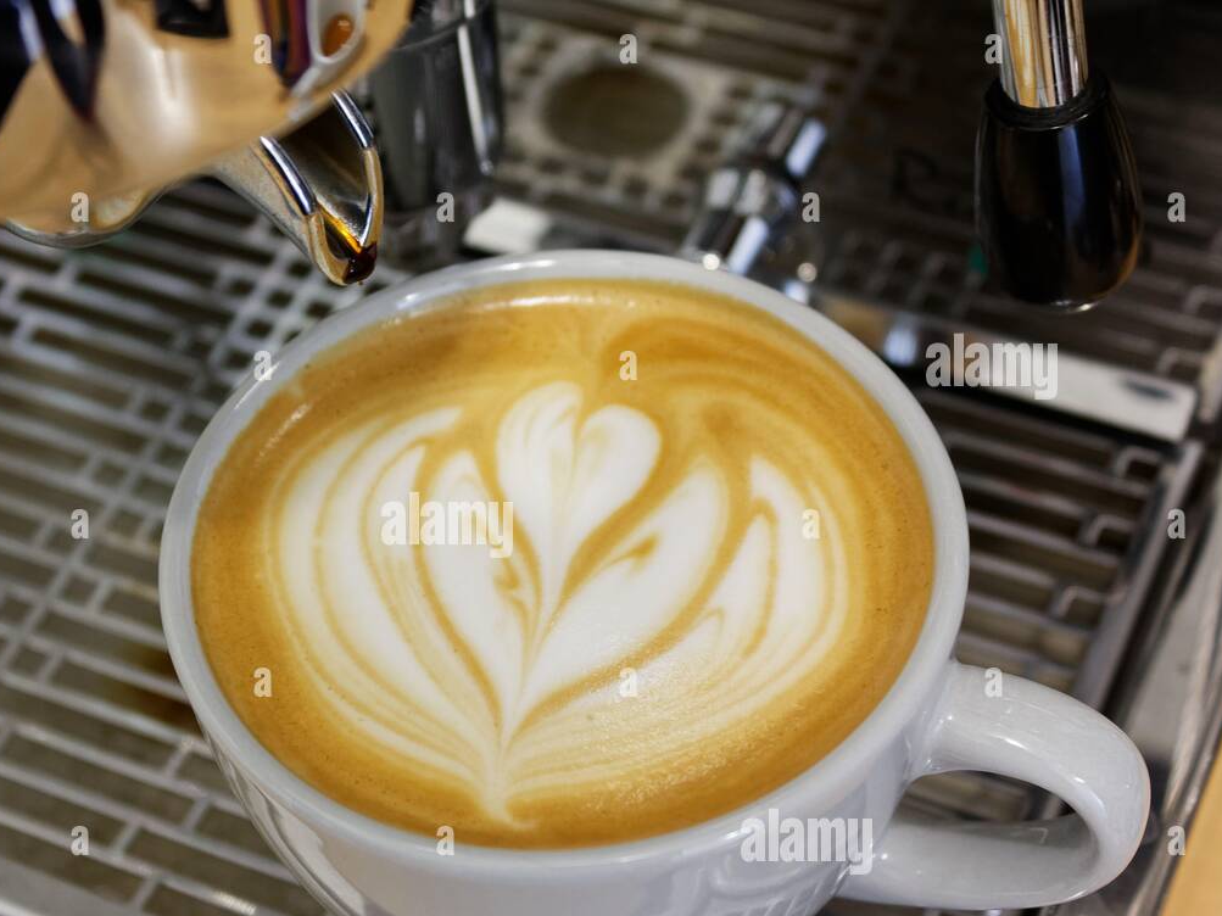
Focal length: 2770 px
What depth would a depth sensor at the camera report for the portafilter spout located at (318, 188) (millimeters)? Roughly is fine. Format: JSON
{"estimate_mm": 366}
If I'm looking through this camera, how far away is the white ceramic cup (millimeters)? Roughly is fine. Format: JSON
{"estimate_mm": 344}
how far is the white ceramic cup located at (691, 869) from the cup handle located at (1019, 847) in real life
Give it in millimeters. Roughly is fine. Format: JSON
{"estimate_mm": 58}
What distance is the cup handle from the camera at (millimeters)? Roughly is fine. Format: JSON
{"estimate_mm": 377}
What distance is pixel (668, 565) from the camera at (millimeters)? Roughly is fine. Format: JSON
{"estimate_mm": 383}
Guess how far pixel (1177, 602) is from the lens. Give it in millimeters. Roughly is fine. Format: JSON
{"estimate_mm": 416}
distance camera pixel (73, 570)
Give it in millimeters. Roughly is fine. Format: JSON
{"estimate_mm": 441}
